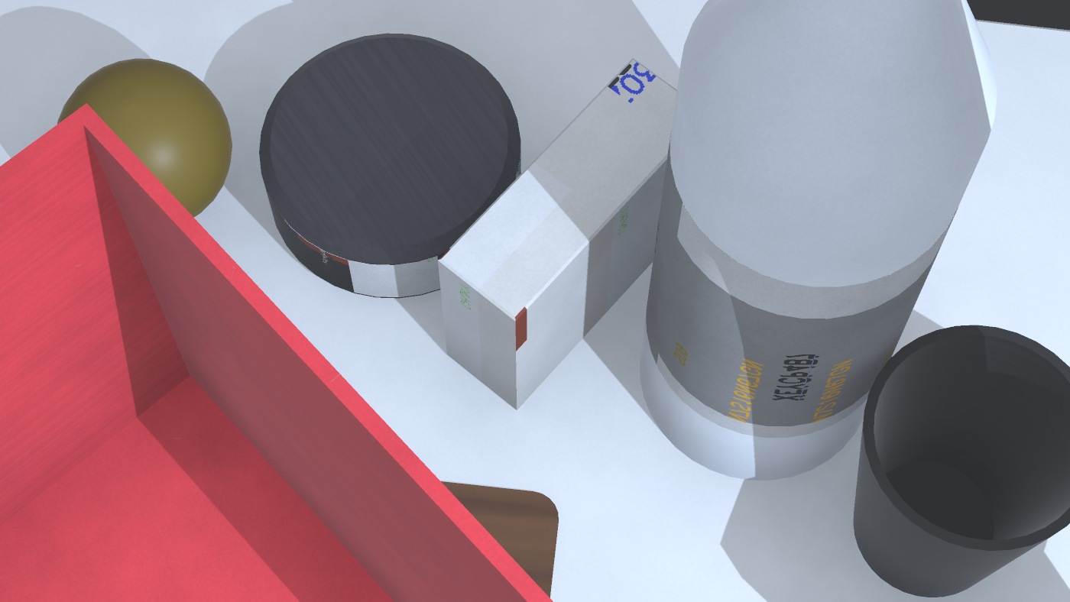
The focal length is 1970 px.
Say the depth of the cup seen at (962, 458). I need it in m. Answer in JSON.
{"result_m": 0.617}
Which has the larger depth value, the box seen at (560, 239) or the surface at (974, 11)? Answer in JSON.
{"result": "surface at (974, 11)"}
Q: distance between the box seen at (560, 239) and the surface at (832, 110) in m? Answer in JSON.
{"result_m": 0.156}
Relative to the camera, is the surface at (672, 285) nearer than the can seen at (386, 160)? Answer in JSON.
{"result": true}
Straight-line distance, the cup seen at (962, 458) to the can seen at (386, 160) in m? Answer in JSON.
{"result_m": 0.206}
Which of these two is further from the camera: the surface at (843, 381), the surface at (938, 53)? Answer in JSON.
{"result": "surface at (843, 381)"}
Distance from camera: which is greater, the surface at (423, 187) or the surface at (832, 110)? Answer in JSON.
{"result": "surface at (423, 187)"}
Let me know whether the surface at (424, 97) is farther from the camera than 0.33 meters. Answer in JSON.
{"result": true}
